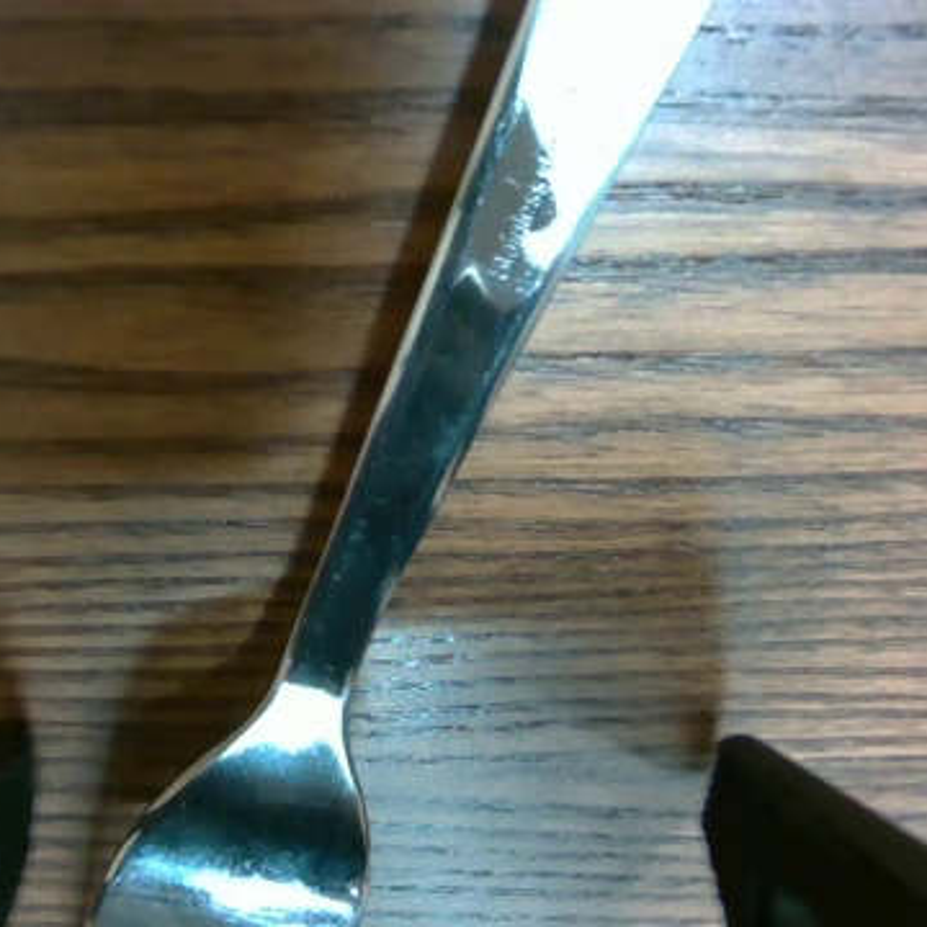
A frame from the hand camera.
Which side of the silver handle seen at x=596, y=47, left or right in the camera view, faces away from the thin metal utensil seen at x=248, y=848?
right

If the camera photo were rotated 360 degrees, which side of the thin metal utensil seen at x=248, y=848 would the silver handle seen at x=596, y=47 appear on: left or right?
right

